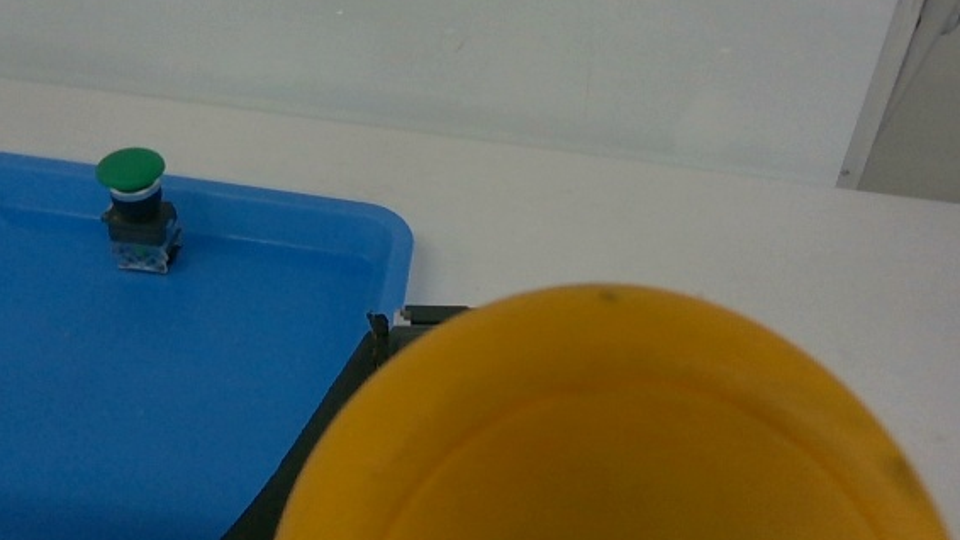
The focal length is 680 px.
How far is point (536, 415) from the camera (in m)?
0.068
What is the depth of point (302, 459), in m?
0.076
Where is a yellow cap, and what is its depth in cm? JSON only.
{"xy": [574, 438], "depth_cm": 6.6}
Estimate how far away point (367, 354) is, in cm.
10.5
